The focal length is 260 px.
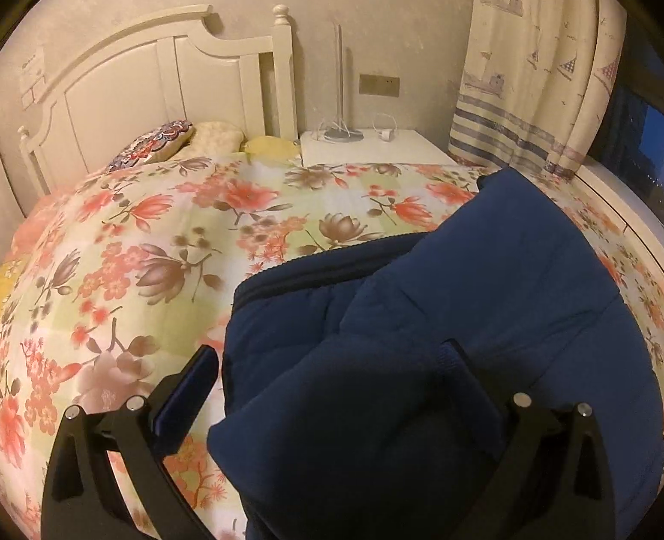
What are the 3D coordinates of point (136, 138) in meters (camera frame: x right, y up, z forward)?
(-0.754, 0.512, 0.718)

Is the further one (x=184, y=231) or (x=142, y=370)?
(x=184, y=231)

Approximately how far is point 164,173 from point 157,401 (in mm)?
336

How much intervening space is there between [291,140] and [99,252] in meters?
0.917

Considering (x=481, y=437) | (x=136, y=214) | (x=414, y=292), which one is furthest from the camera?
(x=136, y=214)

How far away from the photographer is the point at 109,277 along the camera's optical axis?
0.171 m

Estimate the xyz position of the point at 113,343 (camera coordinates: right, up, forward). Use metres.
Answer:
(-0.159, -0.053, 0.139)

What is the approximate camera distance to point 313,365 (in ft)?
0.317

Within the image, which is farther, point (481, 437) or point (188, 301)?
point (188, 301)

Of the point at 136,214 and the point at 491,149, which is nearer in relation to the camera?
the point at 136,214

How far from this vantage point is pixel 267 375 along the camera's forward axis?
10.1 cm

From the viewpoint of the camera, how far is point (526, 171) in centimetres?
64.0

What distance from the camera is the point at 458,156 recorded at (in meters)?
0.823

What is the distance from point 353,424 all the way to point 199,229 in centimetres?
24.2

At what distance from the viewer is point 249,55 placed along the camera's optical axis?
68.3 centimetres

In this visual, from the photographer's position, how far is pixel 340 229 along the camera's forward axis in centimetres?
28.5

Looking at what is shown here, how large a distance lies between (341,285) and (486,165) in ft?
3.097

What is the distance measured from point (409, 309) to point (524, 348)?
63mm

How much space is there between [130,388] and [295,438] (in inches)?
5.19

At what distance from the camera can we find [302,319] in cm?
11.6

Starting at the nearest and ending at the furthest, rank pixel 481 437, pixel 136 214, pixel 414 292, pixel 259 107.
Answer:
pixel 481 437, pixel 414 292, pixel 136 214, pixel 259 107

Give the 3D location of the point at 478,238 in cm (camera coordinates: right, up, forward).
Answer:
(7.7, 1.7, 12.4)

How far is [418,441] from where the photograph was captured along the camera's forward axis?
8.1cm
